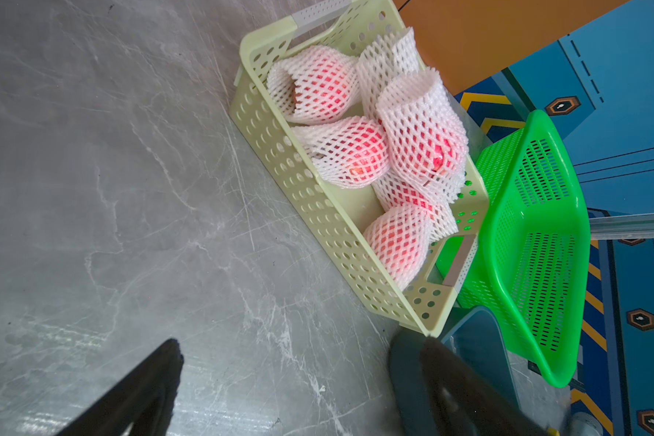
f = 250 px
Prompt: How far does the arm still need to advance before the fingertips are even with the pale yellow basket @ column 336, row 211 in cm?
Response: 12.5 cm

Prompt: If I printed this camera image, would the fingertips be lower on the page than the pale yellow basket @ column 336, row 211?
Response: yes

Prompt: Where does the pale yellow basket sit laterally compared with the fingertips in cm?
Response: right: 2.9 cm

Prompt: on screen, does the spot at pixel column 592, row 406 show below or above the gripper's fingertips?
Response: below

